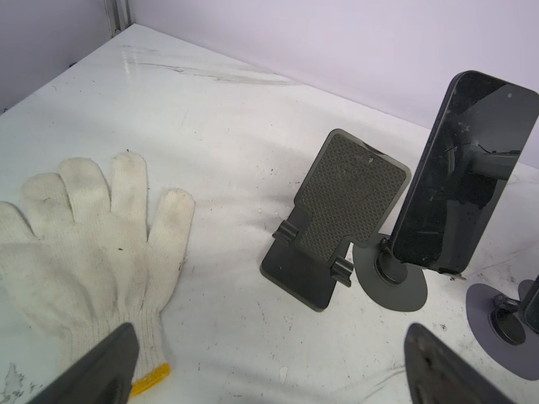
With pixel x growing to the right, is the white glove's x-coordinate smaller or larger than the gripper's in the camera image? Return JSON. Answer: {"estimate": "smaller"}
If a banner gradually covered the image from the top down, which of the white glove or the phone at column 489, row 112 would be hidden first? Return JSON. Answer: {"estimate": "the phone"}
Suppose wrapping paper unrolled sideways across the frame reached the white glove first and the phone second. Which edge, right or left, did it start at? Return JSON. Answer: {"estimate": "left"}
